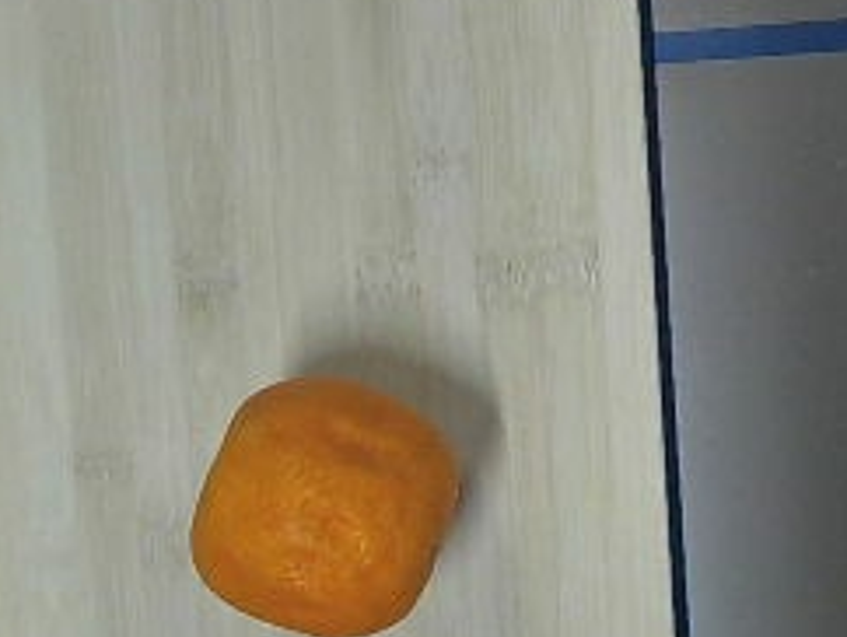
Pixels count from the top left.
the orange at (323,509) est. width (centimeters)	6.9
